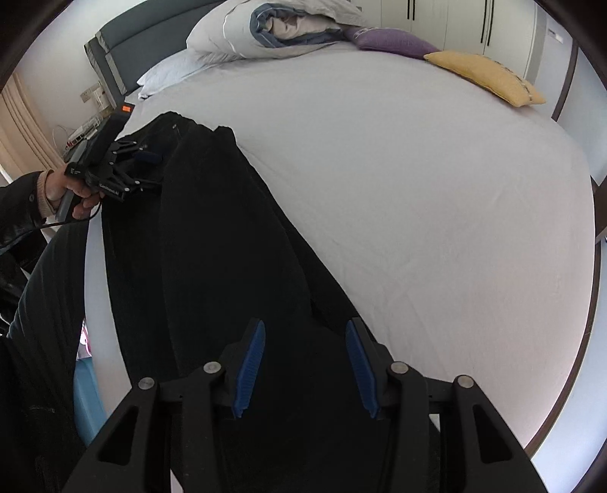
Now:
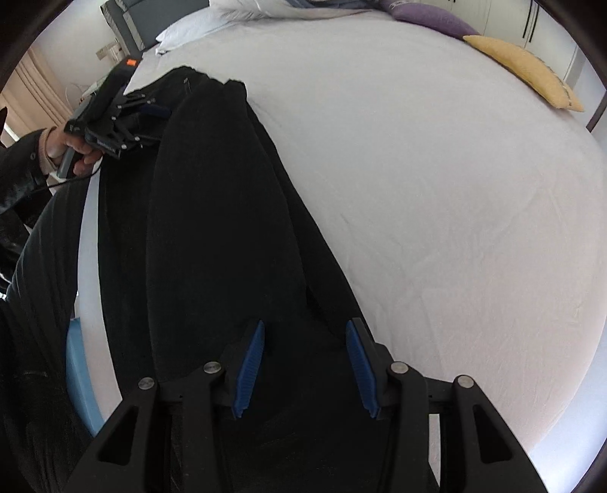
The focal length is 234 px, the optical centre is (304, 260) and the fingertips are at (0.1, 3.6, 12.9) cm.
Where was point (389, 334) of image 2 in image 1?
[385, 331]
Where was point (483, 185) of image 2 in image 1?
[452, 194]
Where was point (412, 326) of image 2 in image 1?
[404, 322]
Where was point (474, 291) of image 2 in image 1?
[455, 286]
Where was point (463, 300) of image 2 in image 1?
[446, 295]
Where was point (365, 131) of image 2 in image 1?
[344, 163]
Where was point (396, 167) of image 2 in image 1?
[374, 191]
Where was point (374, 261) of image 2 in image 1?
[364, 272]
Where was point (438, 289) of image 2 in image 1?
[423, 288]
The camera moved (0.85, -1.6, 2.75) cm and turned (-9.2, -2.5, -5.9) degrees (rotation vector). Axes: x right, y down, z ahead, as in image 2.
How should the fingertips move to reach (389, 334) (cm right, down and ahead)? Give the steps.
Match in image 1: (385, 331)
Lens distortion: small
Corrected for the turn = (385, 331) rotated by (9.2, 2.5, 5.9) degrees = (388, 301)
Shift in y = 301 - 334 = -33 px
Pixels from centre = 301 - 260 = 41 px
Depth = (focal length * move down - pixels from centre * move ahead) / shift = (234 * (-1.6) - 41 * 2.75) / (-33) = (-374.4 - 112.75) / (-33) = -487.15 / (-33) = 14.8 cm
Right of the camera ~ 5.9 cm
Down from the camera ~ 5.1 cm
From the fingertips = (right, down, depth) - fingertips = (5.9, 5.1, 14.8) - (0.1, 3.6, 12.9) = (5.8, 1.5, 1.9) cm
Is that point where the fingertips would close? no
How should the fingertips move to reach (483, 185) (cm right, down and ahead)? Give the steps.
Match in image 1: (452, 194)
Lens distortion: too large to triangulate
Estimated depth ~ 17.9 cm
Right of the camera ~ 18.5 cm
Down from the camera ~ -7.8 cm
From the fingertips = (right, down, depth) - fingertips = (18.5, -7.8, 17.9) - (0.1, 3.6, 12.9) = (18.4, -11.4, 5.0) cm
Is that point where the fingertips would close? no
